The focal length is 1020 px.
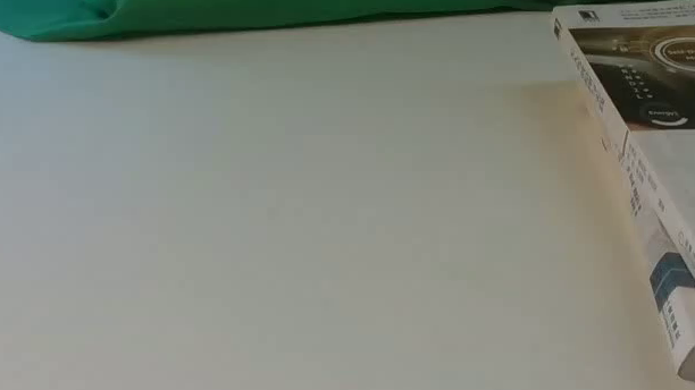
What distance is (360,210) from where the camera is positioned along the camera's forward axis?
0.479m

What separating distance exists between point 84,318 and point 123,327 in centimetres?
1.8

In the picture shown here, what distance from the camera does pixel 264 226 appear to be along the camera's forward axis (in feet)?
1.549

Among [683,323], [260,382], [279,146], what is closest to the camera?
[683,323]

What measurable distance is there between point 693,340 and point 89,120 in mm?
353

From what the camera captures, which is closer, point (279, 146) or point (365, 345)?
point (365, 345)

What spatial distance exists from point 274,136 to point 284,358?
17.5 cm

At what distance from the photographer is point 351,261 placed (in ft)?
1.459

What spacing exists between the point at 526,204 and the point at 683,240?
0.367 ft

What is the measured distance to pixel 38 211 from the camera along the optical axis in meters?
0.491

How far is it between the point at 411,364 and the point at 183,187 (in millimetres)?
172

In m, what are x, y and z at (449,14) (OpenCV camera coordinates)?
(0.066, -0.117, 0.664)

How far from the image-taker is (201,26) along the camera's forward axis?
2.160ft

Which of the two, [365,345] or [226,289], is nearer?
[365,345]

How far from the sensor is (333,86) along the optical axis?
58.6 centimetres

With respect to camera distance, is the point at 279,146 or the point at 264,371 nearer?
the point at 264,371

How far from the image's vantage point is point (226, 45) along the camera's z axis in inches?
25.22

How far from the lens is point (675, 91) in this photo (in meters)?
0.459

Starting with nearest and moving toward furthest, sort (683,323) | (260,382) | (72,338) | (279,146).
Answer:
1. (683,323)
2. (260,382)
3. (72,338)
4. (279,146)

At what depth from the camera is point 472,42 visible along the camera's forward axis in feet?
2.052

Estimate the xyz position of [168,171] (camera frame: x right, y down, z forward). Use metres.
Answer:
(-0.090, -0.012, 0.518)

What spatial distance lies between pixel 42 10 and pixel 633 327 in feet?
1.501

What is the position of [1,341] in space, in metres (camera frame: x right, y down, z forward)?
(-0.137, 0.059, 0.412)
